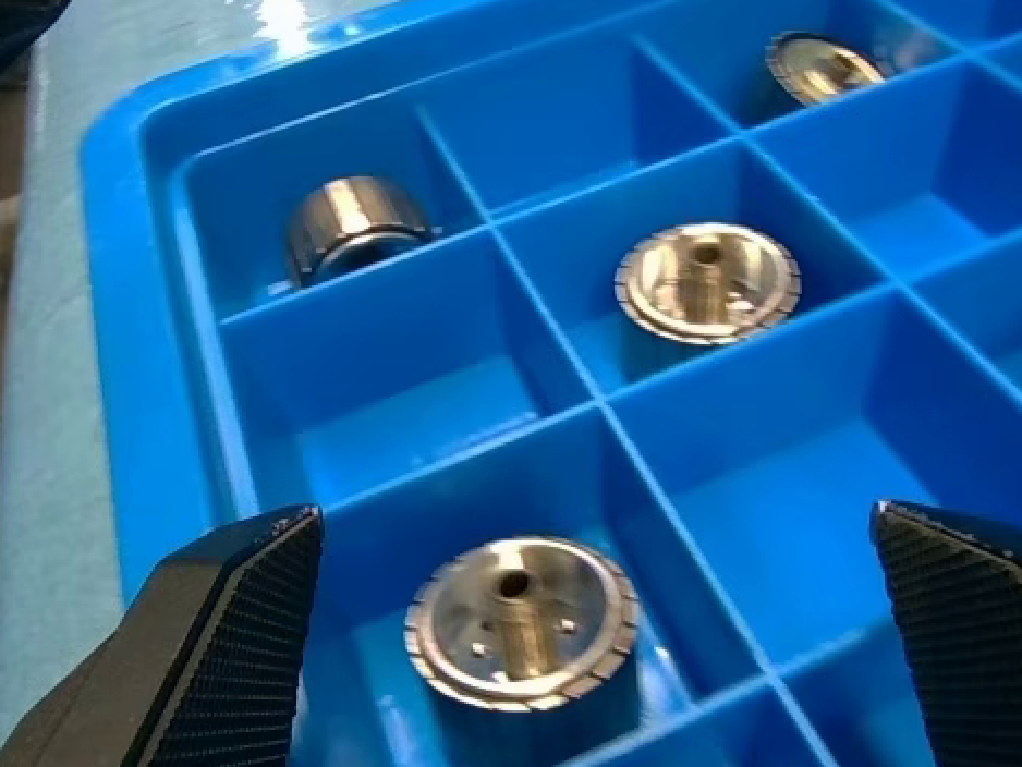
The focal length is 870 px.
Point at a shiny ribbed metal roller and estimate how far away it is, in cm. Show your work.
Location: (524, 628)
Opposite edges: (430, 689), (637, 608)
Apparent size = sqrt((637 - 430)^2 + (689 - 608)^2) = 222 px
Actual size ≈ 3.2 cm
Depth = focal length * actual size / apparent size = 870 * 3.2 / 222 = 12.5 cm
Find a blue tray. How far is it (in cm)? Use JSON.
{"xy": [447, 395], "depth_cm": 18.3}
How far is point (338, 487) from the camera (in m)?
0.173
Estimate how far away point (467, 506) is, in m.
0.140
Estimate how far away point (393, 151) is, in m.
0.196
